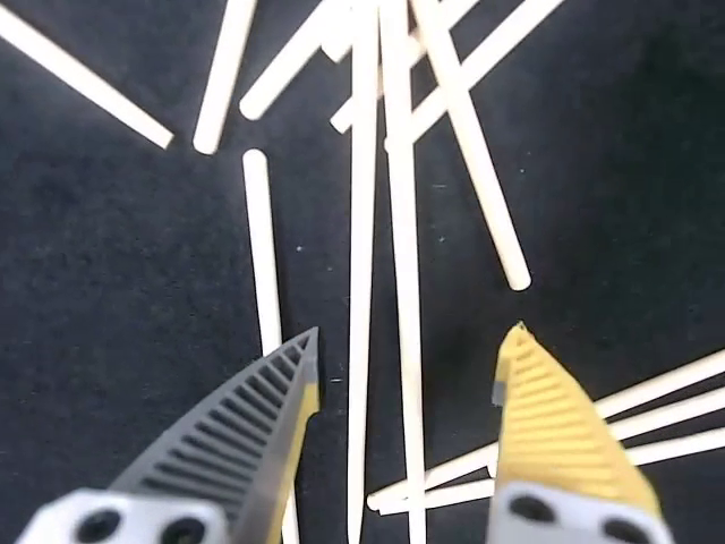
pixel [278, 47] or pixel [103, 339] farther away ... Pixel [103, 339]
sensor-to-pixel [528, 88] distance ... 12.6 cm
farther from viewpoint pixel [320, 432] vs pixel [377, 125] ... Pixel [320, 432]
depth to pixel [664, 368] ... 16.0 cm
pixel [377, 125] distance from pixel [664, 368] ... 11.6 cm
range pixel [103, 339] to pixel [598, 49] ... 15.6 cm
